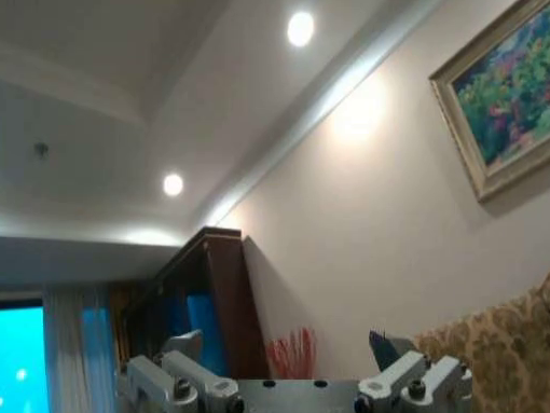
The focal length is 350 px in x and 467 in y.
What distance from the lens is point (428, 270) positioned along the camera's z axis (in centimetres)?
214.0

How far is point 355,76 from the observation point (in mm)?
2596

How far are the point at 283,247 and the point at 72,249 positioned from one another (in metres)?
1.844

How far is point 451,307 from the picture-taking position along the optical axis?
203.2 cm

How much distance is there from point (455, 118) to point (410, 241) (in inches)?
23.88

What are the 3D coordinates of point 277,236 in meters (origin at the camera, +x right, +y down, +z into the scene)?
(0.020, 0.193, 2.970)

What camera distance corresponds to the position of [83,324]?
3570 millimetres

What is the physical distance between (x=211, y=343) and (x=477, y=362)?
6.089 feet

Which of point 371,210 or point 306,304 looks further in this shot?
point 306,304

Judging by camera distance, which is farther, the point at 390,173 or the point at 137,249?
the point at 137,249

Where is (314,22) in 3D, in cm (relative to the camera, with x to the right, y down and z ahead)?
(25.8, -91.0, 235.5)

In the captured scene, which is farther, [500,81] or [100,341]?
[100,341]

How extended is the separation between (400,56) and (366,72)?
249 millimetres

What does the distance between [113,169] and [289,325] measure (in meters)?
1.693

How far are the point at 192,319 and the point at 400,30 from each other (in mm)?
2291

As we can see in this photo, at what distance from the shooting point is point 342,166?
2608 mm

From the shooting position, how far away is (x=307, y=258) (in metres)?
2.744

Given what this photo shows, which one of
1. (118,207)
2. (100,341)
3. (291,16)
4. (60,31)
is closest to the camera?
(60,31)

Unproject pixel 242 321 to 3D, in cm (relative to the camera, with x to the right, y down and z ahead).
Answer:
(-27.4, 71.6, 287.4)

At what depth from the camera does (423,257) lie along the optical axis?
7.108ft

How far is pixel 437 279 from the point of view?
2.101 m

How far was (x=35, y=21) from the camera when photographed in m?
1.870

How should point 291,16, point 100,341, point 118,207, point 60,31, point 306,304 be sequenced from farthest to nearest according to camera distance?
point 100,341
point 118,207
point 306,304
point 291,16
point 60,31
